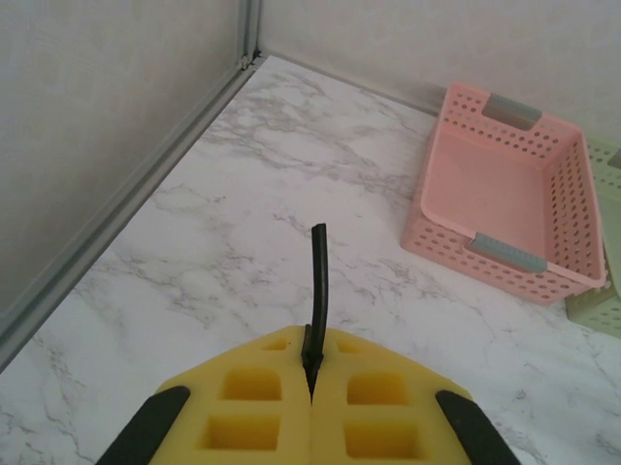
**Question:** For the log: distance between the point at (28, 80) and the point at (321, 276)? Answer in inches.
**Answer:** roughly 13.3 inches

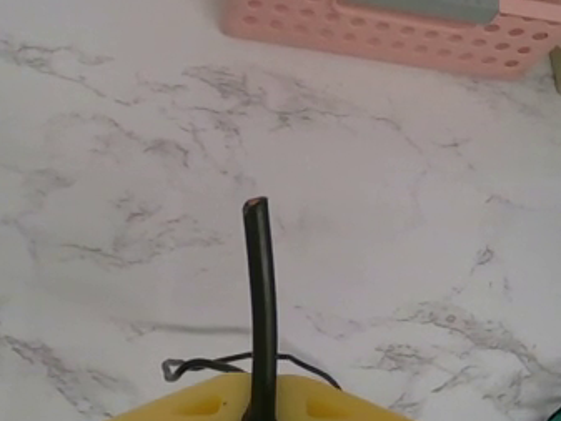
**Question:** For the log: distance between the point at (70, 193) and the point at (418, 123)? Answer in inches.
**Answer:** roughly 8.2 inches

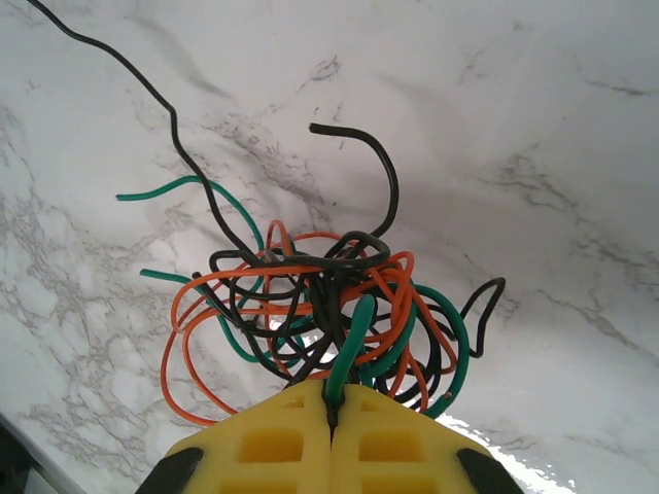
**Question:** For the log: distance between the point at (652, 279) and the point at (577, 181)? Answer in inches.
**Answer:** roughly 1.5 inches

